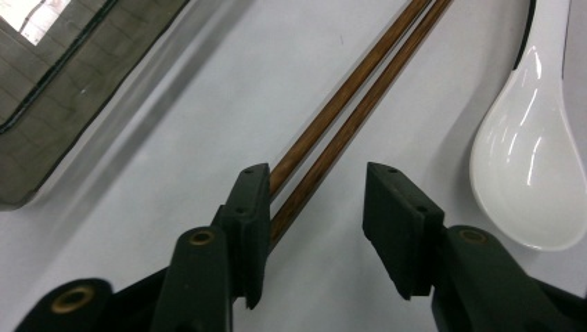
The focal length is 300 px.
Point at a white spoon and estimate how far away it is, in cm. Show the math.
Position in the image: (529, 183)
Edge pixels: (477, 132), (568, 123)
Span in pixels = √((568 − 477)² + (132 − 123)²) = 91 px
True span ≈ 3.7 cm
Distance from the camera = focal length × true span ÷ span in pixels = 300 × 3.7 ÷ 91 = 12.2 cm
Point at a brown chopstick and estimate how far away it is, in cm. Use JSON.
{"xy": [281, 222], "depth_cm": 12.7}
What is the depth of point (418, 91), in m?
0.129
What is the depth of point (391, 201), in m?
0.082
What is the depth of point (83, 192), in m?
0.131
